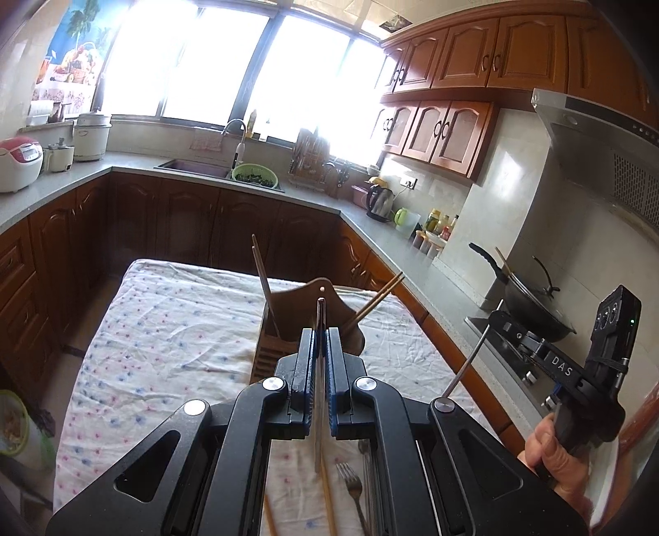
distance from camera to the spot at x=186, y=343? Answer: 0.397 m
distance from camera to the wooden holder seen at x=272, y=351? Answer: 0.340 m
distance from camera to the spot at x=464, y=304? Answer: 0.855 m
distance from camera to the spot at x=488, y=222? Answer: 0.905 m
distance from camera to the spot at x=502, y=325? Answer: 0.190 m
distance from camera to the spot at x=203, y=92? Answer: 1.533 m
